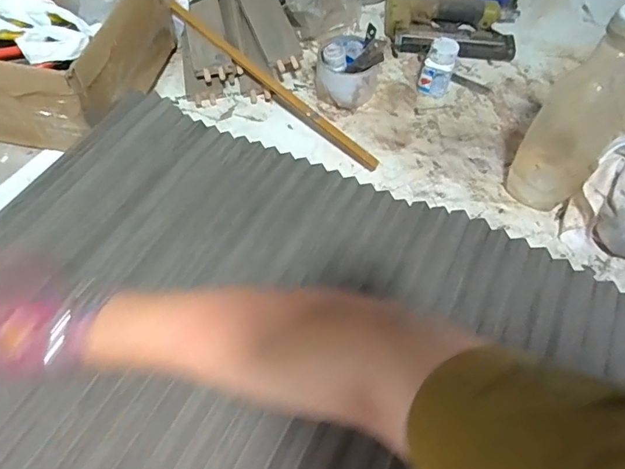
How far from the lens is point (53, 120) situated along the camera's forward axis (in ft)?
1.714

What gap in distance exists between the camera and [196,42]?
0.644 m

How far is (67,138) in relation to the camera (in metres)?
0.539

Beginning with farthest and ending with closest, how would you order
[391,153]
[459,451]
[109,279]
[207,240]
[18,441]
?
[391,153] > [207,240] > [109,279] > [18,441] > [459,451]

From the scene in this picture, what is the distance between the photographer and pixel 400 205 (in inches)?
18.85

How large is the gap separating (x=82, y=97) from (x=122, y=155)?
73 millimetres

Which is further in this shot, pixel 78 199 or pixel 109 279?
pixel 78 199

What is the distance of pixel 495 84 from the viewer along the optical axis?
2.305ft

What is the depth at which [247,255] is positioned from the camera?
1.444 ft

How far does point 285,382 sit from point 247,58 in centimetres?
49.0

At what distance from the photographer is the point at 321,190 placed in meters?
0.486

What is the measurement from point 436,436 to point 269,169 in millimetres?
342

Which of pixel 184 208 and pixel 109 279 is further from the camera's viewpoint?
pixel 184 208

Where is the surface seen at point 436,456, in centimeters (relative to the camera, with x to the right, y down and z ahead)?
(5.6, 10.1, 21.4)

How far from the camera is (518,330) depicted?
0.406 metres

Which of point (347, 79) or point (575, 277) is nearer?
point (575, 277)

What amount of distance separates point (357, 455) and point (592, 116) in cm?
42.2

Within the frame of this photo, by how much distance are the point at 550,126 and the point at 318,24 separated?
0.376 metres

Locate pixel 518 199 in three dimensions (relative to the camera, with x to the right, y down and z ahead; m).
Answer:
(0.247, -0.042, 0.567)

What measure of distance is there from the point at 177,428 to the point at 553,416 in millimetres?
258

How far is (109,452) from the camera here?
33.8 cm

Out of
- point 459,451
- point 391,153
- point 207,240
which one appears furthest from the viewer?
point 391,153

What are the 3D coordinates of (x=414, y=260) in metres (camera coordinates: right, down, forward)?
(0.095, 0.024, 0.438)
